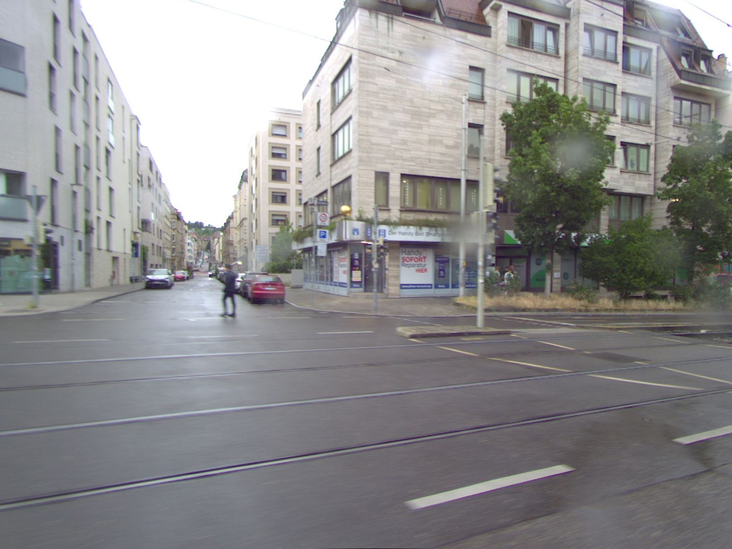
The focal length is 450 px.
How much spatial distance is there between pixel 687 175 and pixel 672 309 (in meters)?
7.48

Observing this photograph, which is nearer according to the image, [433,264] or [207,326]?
[207,326]

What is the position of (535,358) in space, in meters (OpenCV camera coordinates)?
(3.22, 1.53, 8.41)

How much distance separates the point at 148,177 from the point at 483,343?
67281 millimetres

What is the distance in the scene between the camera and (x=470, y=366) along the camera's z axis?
7885mm

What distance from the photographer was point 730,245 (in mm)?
24729

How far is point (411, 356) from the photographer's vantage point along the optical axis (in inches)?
337

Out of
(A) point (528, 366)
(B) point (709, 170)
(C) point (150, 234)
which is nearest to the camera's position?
(A) point (528, 366)

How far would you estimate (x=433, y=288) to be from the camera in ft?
83.5

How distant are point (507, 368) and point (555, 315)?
1434cm

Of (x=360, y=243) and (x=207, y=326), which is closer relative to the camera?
(x=207, y=326)

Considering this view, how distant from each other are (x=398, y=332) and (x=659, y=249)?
19.8 m

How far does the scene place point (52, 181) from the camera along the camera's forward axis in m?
24.3

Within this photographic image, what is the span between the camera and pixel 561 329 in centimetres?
1347

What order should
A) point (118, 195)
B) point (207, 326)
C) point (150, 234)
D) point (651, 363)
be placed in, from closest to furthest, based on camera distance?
point (651, 363) → point (207, 326) → point (118, 195) → point (150, 234)

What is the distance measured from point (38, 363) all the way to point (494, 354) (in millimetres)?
7854

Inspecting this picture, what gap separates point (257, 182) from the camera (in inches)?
2348

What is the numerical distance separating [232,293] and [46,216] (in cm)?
1410

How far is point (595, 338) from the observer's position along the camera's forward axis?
36.9 feet

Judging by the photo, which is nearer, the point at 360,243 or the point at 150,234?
the point at 360,243

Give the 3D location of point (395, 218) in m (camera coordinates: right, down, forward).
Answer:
(1.62, -2.93, 24.46)

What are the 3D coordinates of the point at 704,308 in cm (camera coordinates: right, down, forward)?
(1937, 186, 2517)

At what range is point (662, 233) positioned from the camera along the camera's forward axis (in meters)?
26.7
